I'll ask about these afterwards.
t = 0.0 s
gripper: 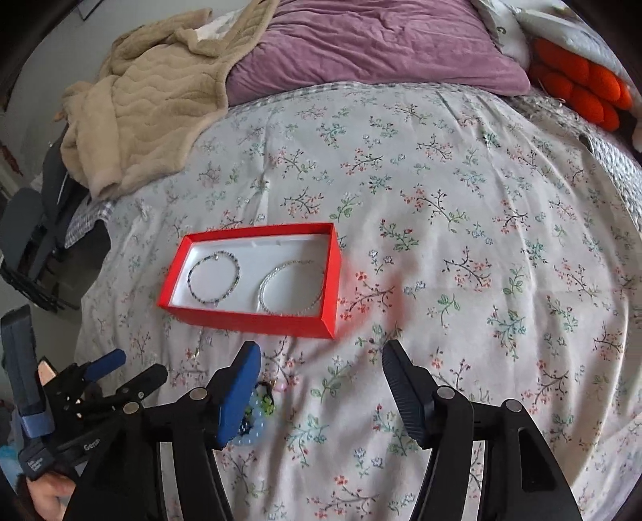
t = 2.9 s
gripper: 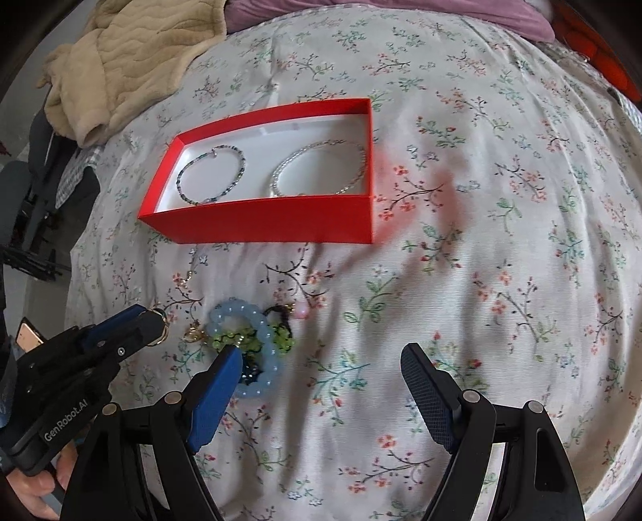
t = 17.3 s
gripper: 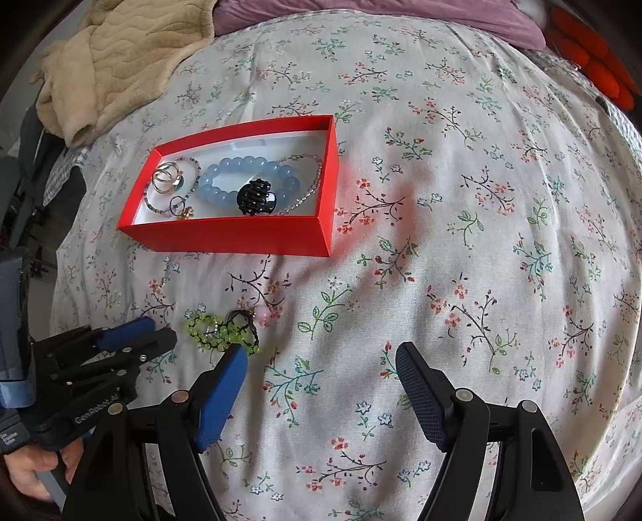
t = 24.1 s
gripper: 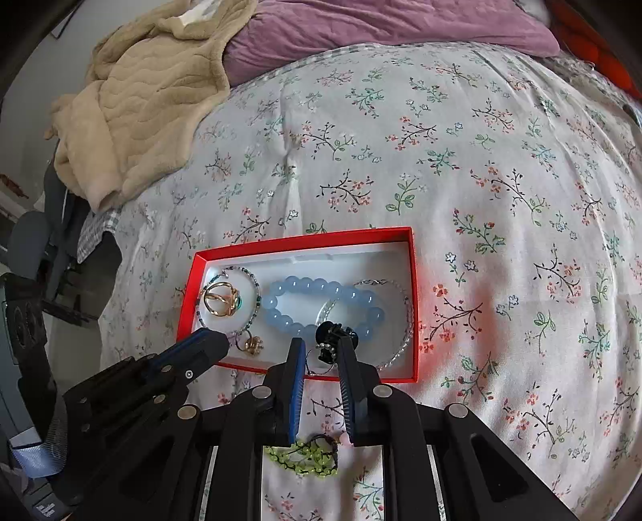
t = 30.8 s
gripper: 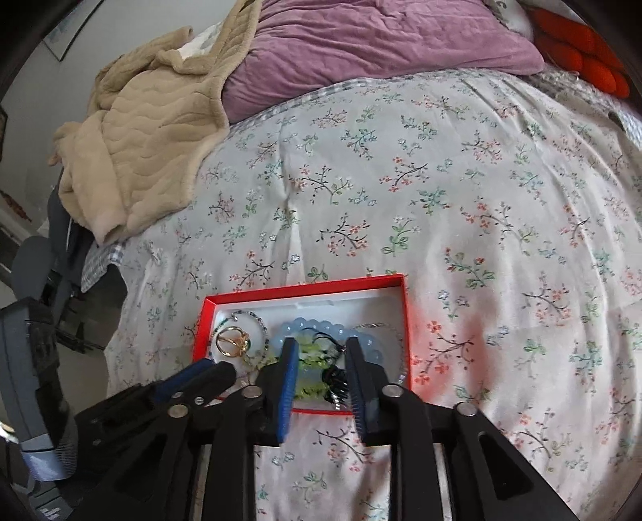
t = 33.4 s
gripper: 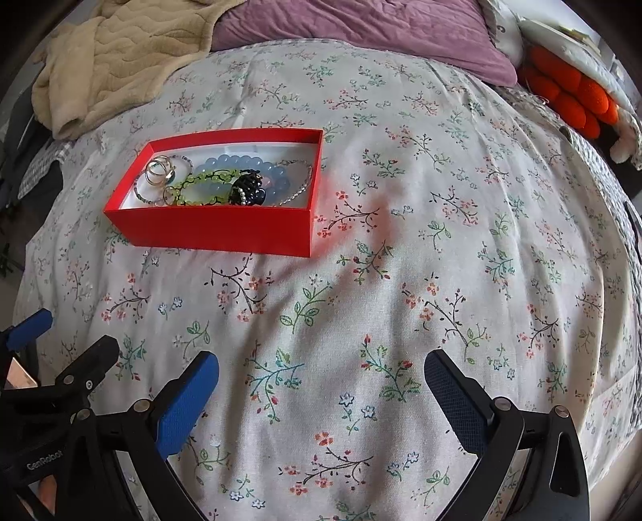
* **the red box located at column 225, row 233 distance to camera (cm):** 16.9
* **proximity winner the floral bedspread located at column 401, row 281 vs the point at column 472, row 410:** point at column 472, row 410
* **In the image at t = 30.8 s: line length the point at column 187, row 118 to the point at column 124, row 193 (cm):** 27.7
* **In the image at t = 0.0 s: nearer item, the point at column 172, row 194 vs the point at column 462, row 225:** point at column 462, row 225
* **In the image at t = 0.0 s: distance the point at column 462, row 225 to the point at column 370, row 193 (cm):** 11.9
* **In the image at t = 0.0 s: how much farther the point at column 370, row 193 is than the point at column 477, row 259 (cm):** 6.5
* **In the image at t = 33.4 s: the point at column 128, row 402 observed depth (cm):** 13.5
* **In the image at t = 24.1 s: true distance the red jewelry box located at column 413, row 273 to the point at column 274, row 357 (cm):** 10.7
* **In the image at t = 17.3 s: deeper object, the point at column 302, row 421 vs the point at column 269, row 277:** point at column 269, row 277
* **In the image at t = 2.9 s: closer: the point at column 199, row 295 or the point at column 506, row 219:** point at column 506, row 219
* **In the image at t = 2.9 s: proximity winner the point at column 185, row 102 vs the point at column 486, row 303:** point at column 486, row 303
